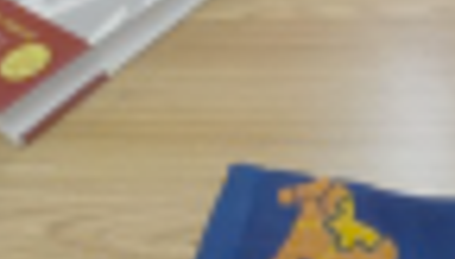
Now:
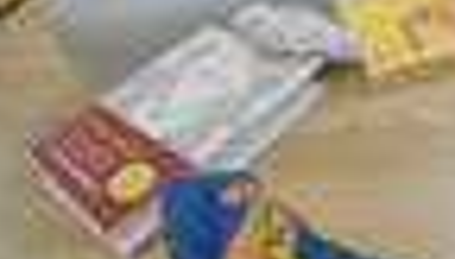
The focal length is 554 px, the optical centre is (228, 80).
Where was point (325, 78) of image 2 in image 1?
out of view
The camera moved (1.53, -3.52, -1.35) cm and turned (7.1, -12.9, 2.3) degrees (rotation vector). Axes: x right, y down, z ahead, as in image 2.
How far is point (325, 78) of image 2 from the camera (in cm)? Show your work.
Same point in image 1: out of view, so can't triangulate
Depth ≈ 48.4 cm
